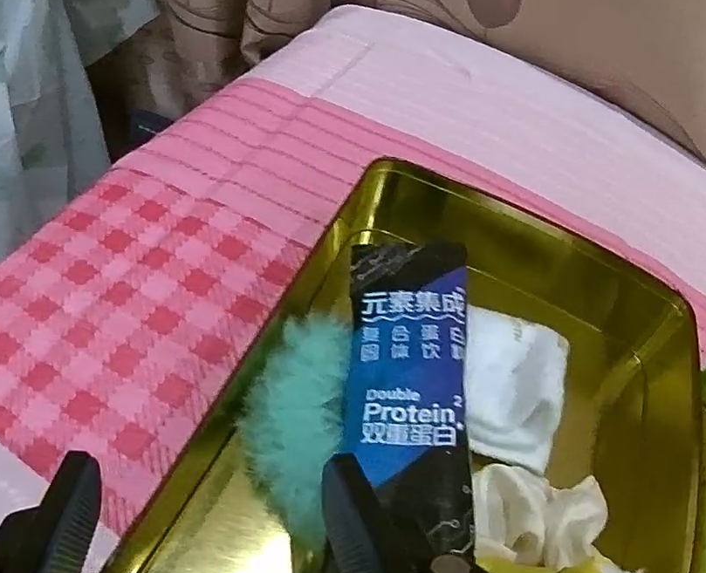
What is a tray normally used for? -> A tray is normally used for holding or carrying several items together.
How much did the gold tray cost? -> The photo doesn't show the gold tray's price, so I can't tell.
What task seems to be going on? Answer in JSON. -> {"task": "picking up or placing an item in the gold tray", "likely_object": "blue and black protein packet"}
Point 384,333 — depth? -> 7.5 inches.
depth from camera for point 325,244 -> 8.0 inches.
